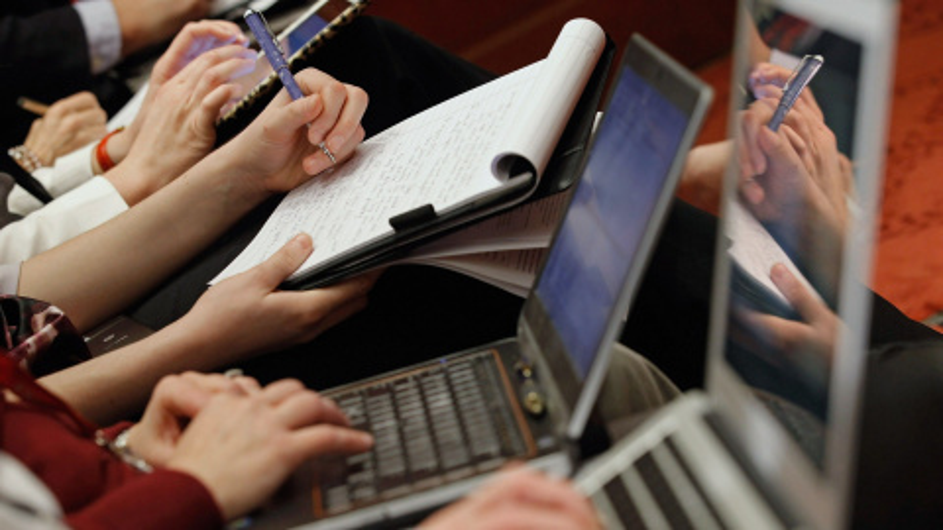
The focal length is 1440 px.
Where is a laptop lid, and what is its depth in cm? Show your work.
Location: (610, 224)
Endpoints: (566, 432), (665, 55)
Span in the image = sqrt((665 - 566)**2 + (432 - 55)**2) = 390 px
Real span ~ 21.1 cm
Distance = focal length * real span / span in the image = 1440 * 21.1 / 390 = 77.9 cm
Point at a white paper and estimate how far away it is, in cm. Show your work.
Location: (421, 161)
Endpoints: (217, 279), (602, 44)
Span in the image = sqrt((602 - 217)**2 + (279 - 44)**2) = 451 px
Real span ~ 31.0 cm
Distance = focal length * real span / span in the image = 1440 * 31.0 / 451 = 99.0 cm
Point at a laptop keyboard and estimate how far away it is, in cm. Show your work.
Location: (423, 432)
Endpoints: (321, 483), (505, 393)
Span in the image = sqrt((505 - 321)**2 + (483 - 393)**2) = 205 px
Real span ~ 11.5 cm
Distance = focal length * real span / span in the image = 1440 * 11.5 / 205 = 80.8 cm
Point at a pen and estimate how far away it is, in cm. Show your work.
Location: (277, 61)
Endpoints: (250, 10), (332, 161)
Span in the image = sqrt((332 - 250)**2 + (161 - 10)**2) = 172 px
Real span ~ 12.7 cm
Distance = focal length * real span / span in the image = 1440 * 12.7 / 172 = 106.3 cm
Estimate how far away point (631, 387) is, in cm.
86.1
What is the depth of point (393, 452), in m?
0.80
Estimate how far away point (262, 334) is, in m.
0.95
